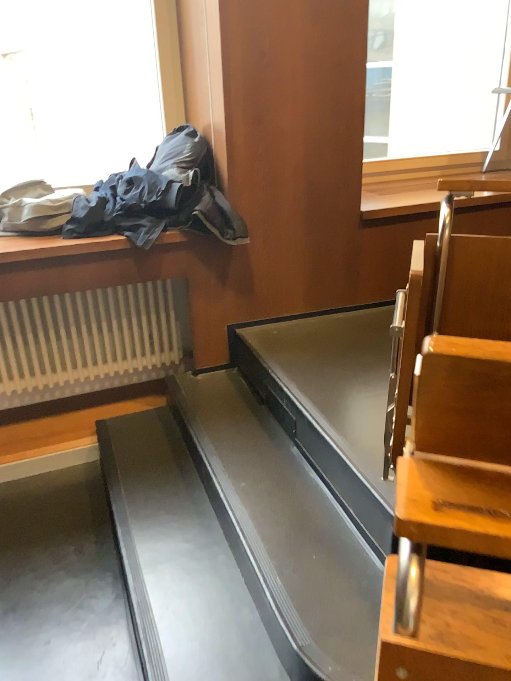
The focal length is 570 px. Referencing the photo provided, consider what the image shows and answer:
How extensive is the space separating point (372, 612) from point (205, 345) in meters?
1.38

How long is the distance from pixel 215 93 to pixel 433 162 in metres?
1.77

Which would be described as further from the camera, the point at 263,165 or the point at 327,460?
the point at 263,165

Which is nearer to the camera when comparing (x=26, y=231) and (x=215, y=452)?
(x=215, y=452)

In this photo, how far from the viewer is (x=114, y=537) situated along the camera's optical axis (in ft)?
6.34

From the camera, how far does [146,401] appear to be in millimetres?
2730

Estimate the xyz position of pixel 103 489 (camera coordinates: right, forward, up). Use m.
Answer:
(-0.60, 2.25, -0.62)

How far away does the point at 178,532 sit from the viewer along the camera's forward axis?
6.02 ft

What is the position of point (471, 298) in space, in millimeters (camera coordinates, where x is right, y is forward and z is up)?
(452, 1183, 73)

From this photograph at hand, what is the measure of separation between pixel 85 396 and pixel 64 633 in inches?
49.5

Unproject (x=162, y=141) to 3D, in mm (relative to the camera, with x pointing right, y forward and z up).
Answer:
(-395, 2432, 825)

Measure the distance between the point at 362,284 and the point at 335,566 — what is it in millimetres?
1465

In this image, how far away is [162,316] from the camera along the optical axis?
8.75ft

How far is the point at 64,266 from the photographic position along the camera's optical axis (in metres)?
2.13

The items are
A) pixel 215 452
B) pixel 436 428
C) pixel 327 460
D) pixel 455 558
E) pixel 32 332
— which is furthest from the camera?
pixel 32 332

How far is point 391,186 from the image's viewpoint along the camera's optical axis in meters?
3.09

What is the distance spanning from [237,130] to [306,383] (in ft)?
3.29

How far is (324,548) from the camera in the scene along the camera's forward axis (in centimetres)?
156

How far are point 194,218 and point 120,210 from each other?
29cm

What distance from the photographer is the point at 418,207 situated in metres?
2.60

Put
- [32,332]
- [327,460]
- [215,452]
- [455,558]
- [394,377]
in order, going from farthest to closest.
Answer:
[32,332], [215,452], [327,460], [394,377], [455,558]

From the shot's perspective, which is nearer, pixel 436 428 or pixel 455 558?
pixel 436 428

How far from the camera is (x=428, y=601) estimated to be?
64 centimetres
